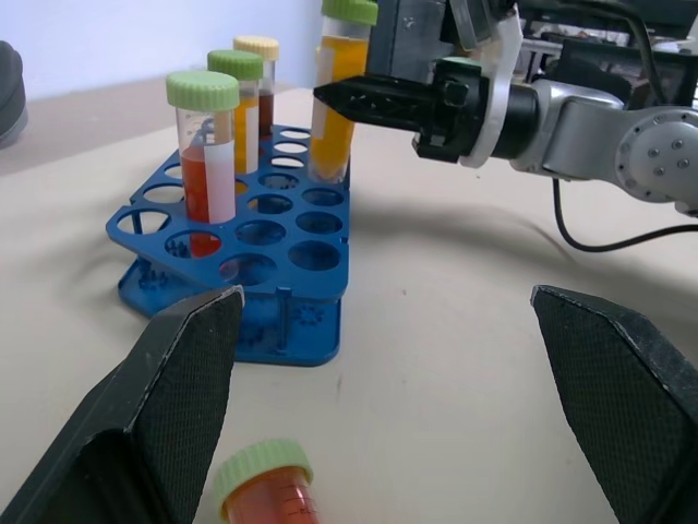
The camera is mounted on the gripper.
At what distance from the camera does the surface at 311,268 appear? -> I'd estimate 23.9 centimeters.
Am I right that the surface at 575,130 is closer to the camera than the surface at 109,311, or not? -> no
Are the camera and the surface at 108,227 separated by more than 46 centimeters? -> no
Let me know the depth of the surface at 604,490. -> Around 7.4 centimeters.
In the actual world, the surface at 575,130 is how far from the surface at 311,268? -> Around 20.0 centimeters.
